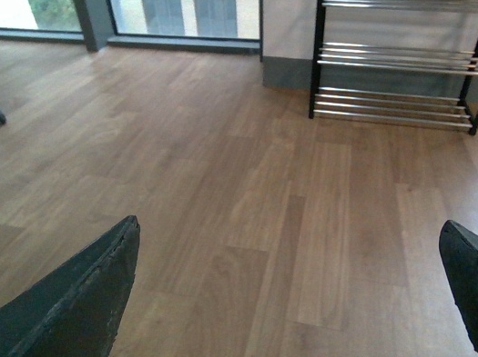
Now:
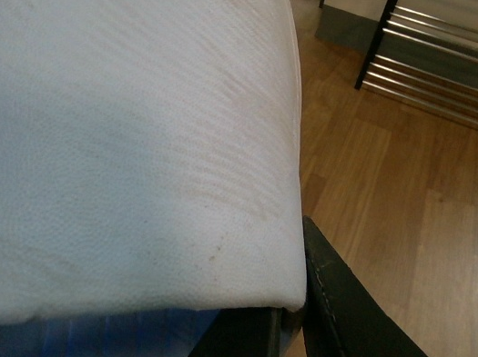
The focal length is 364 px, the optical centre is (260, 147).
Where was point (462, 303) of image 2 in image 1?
hidden
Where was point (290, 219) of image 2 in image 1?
moved
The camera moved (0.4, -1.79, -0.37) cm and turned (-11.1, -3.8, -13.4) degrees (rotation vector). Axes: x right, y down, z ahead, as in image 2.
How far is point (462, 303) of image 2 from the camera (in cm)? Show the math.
In image 1: hidden, so can't triangulate
Estimated depth ≈ 57.9 cm
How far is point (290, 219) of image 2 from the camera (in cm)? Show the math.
In image 1: it moved, so can't triangulate
Estimated depth ≈ 7.5 cm
